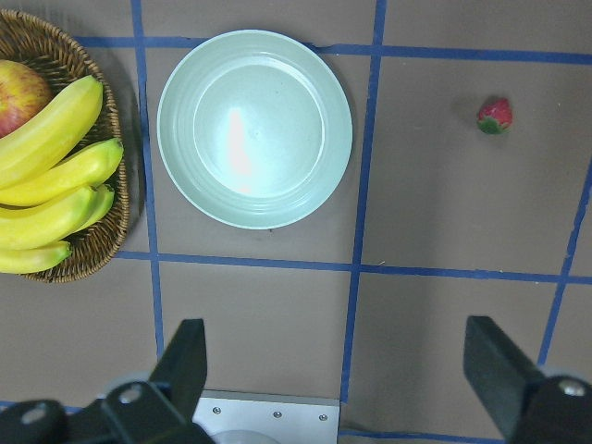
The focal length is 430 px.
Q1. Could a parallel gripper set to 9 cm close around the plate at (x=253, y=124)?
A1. no

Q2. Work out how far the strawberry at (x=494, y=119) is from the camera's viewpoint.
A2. 41.5 cm

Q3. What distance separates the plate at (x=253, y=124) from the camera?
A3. 44.8 cm

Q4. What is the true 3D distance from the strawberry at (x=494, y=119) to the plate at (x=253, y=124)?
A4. 23.7 cm

